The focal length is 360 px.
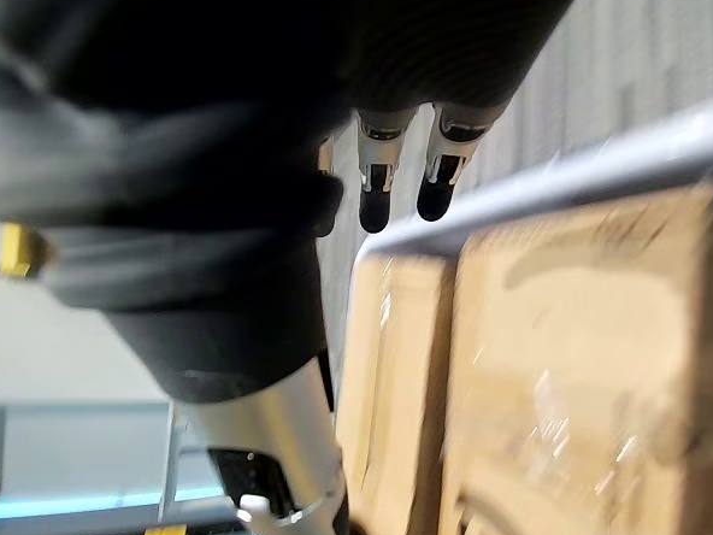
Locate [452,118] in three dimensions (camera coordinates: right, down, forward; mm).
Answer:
(28, -44, 111)

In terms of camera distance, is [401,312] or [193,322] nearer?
[193,322]

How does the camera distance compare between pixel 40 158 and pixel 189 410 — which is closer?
pixel 40 158

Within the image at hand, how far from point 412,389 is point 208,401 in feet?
0.84

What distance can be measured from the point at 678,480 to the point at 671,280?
97 mm

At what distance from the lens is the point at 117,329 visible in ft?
0.23

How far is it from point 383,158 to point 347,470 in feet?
1.17

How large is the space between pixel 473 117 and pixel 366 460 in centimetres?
34.1

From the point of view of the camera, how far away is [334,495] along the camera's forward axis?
104mm

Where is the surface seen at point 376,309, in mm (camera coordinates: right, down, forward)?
(20, 43, 371)

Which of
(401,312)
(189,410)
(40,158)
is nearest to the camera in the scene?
(40,158)

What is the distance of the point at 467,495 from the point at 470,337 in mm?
108

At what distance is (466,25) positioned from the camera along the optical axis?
61 millimetres

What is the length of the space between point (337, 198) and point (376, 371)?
310 millimetres

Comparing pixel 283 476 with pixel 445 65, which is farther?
pixel 283 476

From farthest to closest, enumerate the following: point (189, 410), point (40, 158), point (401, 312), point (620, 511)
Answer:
point (401, 312) → point (620, 511) → point (189, 410) → point (40, 158)

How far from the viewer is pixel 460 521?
24.9 centimetres

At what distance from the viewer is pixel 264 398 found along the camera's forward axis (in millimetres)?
78

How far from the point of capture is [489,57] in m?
0.07

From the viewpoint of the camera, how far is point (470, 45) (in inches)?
2.55

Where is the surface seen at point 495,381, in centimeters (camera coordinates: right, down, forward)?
(9.1, 7.5, 23.8)

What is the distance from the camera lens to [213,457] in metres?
0.09

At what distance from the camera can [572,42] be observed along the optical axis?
29.30 inches
